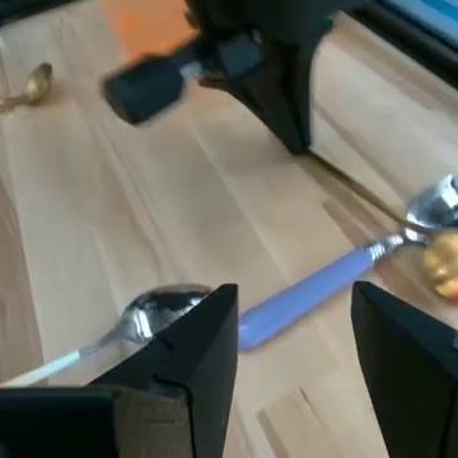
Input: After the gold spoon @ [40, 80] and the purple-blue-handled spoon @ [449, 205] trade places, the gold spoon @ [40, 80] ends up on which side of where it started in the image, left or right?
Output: right
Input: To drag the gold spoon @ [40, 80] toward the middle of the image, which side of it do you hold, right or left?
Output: right
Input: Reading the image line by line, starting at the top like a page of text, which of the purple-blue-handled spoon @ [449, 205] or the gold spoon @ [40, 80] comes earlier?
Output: the gold spoon
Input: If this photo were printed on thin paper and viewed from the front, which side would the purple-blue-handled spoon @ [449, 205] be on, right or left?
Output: right
